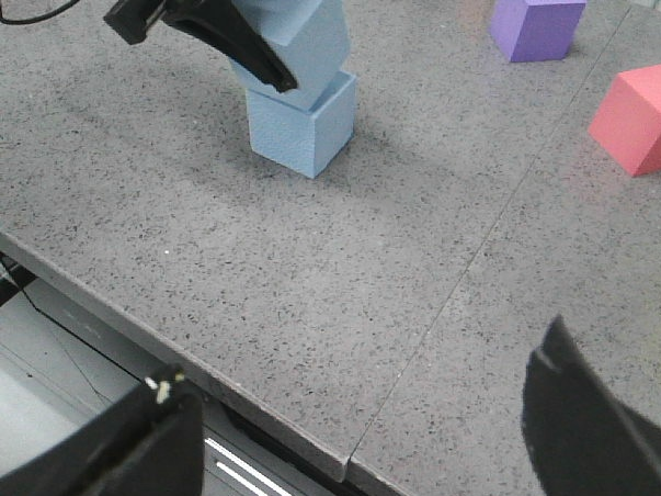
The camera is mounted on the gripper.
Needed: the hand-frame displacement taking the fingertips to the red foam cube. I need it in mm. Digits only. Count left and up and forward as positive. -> -228, 15, 336
